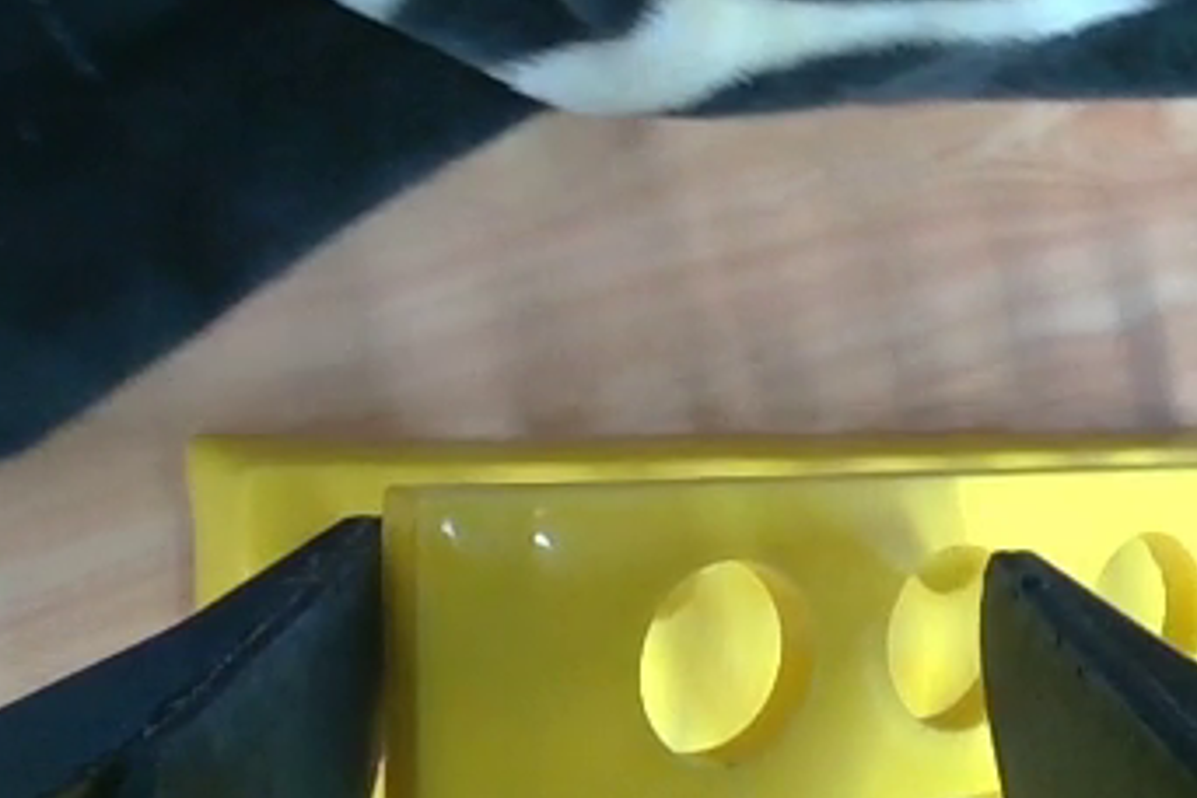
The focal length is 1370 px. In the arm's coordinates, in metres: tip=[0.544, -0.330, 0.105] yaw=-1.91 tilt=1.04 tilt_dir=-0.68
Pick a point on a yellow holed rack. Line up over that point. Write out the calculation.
Yellow holed rack: pixel (684, 659)
Where the gripper would land: (686, 560)
Offset right in the image: about 0.002 m
Offset up in the image: about -0.011 m
Image right, in the arm's axes = (cos(yaw), sin(yaw)) = (cos(-1.91), sin(-1.91)) = (-0.333, -0.943)
Image up, in the arm's axes = (-sin(yaw), cos(yaw)) = (0.943, -0.333)
Move = offset right * image right + offset up * image up = 0.002 * (-0.333, -0.943) + (-0.011) * (0.943, -0.333) = (-0.011, 0.002) m
Goal = tip + move = (0.544, -0.330) + (-0.011, 0.002) = (0.533, -0.328) m
Distance to move = sqrt((-0.011)^2 + 0.002^2) = 0.011 m
Lined up before moving (within 0.02 m)? 0.011 < 0.02, so yes
